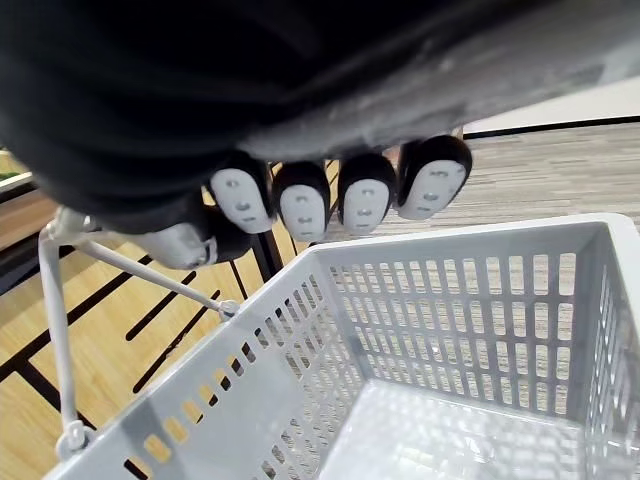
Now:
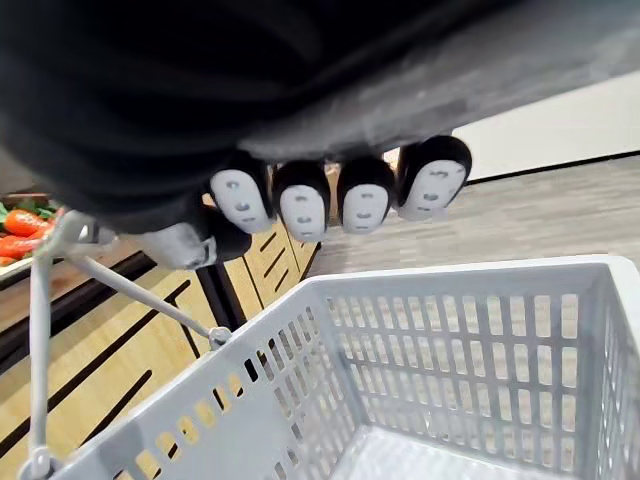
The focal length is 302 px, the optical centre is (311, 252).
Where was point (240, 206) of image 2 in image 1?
on the gripper
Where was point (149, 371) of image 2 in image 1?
[191, 277]
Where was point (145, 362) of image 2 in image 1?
hidden
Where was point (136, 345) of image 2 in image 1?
hidden
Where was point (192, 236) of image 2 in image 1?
on the gripper
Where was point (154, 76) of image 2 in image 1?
on the gripper
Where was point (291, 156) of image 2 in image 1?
on the gripper
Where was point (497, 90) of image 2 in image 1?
on the gripper
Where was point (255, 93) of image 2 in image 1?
on the gripper
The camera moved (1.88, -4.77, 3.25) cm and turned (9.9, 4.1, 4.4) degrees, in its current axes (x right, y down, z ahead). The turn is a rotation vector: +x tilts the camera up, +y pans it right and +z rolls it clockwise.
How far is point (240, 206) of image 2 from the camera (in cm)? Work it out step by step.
Same point in image 1: it moves with the camera, so can't triangulate
Depth by eye ≈ 8.4 cm
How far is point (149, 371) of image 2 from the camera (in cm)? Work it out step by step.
Same point in image 1: (191, 277)
Lens distortion: small
Without the rotation = (191, 277) rotated by (-9.9, -4.1, -4.4) degrees = (165, 343)
Disparity in y = 343 - 371 = -28 px
Pixels from centre = 343 - 252 = 91 px
Depth = (focal length * move down - pixels from centre * move ahead) / disparity = (302 * (-4.77) - 91 * 3.25) / (-28) = (-1440.54 - 295.75) / (-28) = -1736.29 / (-28) = 62.0 cm
